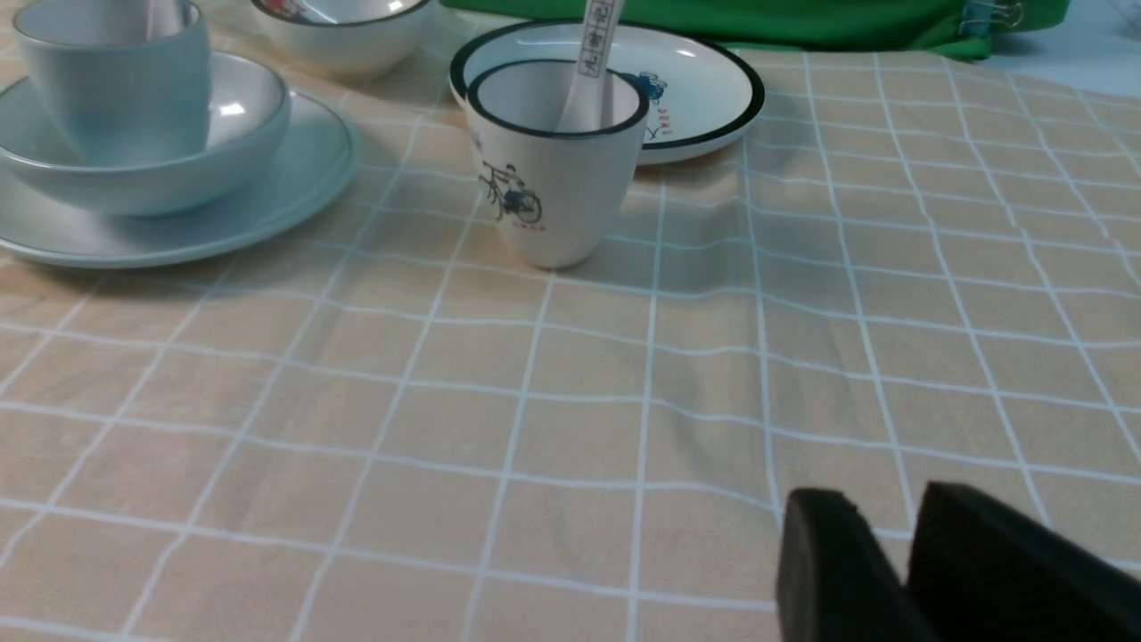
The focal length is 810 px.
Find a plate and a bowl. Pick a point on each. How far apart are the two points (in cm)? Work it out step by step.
Plate: at (702, 86), depth ~ 51.7 cm
Bowl: at (346, 38), depth ~ 46.2 cm
Difference across the image ~ 21.1 cm
Depth difference = 51.7 - 46.2 = 5.5 cm
Distance = sqrt(difference across the image**2 + depth difference**2) = sqrt(21.1**2 + 5.5**2) = 21.8 cm
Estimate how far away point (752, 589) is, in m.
0.26
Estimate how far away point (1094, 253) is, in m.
0.42
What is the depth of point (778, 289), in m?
0.38
